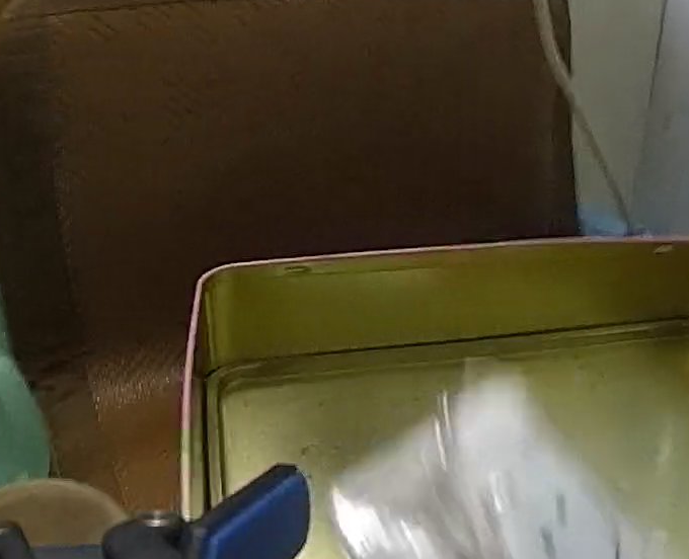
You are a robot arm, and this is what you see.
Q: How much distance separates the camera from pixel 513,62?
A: Approximately 43.4 cm.
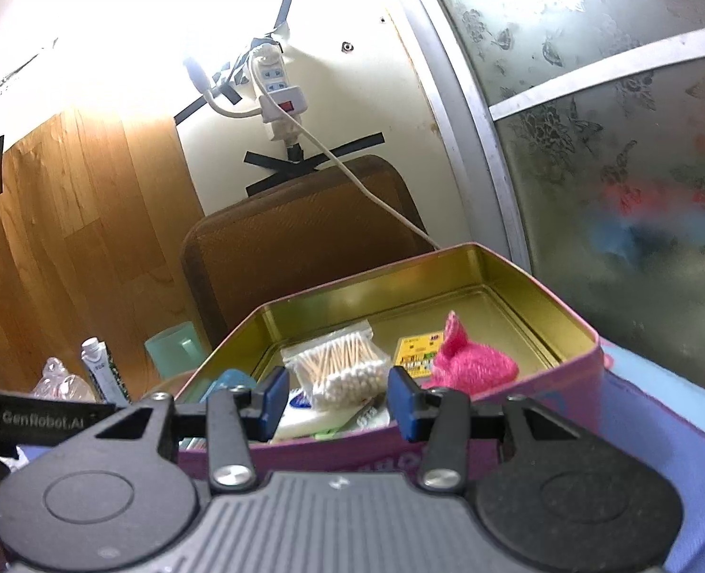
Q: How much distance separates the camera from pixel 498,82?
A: Approximately 41.2 cm.
